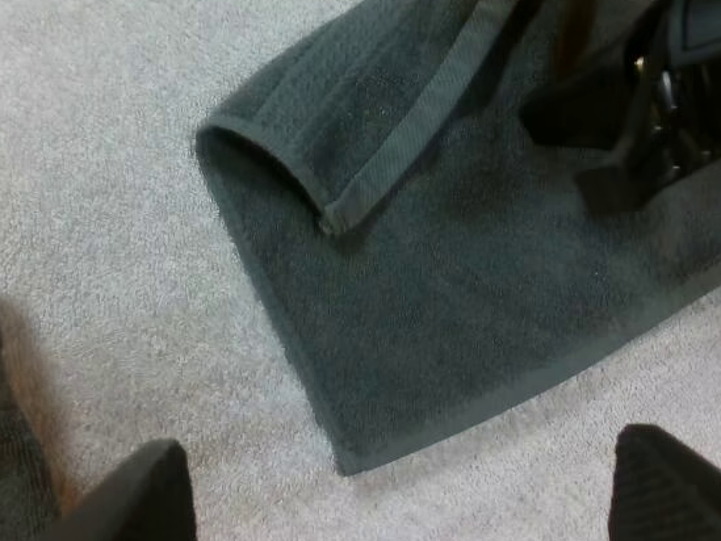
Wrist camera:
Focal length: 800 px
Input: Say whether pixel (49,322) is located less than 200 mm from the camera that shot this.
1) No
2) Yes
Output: 1
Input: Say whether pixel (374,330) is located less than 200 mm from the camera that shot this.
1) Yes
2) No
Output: 2
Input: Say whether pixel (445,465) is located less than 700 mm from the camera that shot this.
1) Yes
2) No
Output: 1
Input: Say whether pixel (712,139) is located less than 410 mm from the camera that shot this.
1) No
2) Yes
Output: 2
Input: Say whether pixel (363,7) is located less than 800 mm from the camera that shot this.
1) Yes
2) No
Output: 1
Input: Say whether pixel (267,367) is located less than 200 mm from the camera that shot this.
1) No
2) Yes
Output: 1
